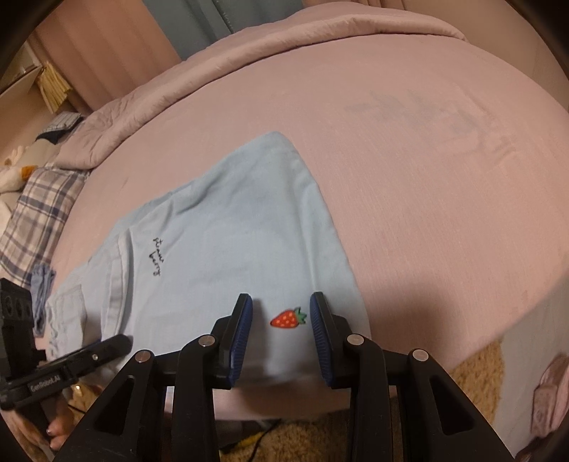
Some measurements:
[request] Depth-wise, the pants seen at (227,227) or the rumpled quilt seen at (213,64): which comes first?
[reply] the pants
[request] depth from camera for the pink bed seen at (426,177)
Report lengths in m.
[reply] 0.134 m
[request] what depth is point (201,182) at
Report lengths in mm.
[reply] 196 mm
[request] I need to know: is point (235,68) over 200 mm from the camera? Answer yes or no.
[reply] yes
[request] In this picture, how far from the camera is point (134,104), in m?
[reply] 0.656 m
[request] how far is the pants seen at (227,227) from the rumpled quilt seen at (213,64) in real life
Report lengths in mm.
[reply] 596 mm
